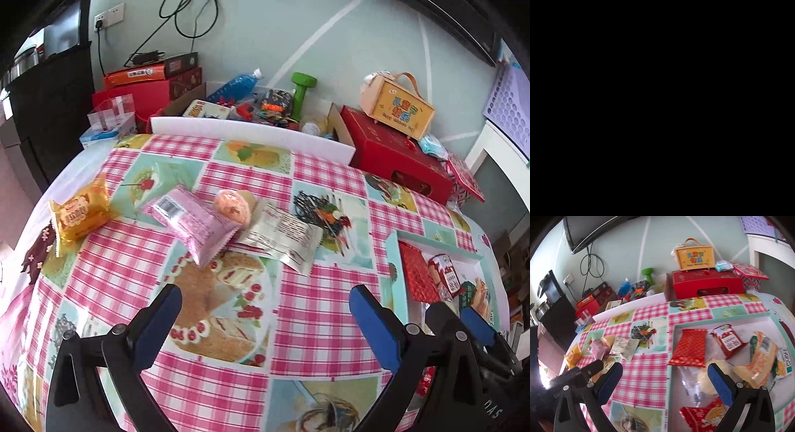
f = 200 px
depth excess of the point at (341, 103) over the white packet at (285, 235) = 29.9 centimeters
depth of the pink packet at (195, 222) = 19.2 centimeters
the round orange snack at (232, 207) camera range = 21.7 centimeters
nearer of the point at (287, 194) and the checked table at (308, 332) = the checked table at (308, 332)
